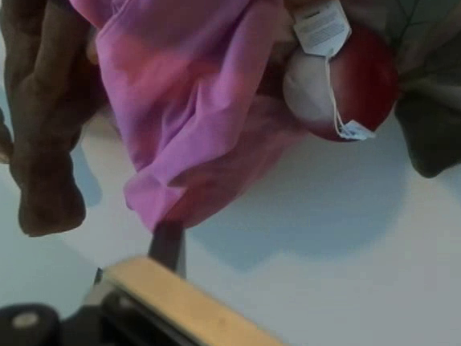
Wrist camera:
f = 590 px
The distance from the camera to the white tag at 322,26 is 0.39 meters.
In reality, the white tag at 322,26 is 0.03 meters wide.
The photo places the brown plush toy at a depth of 0.38 meters.
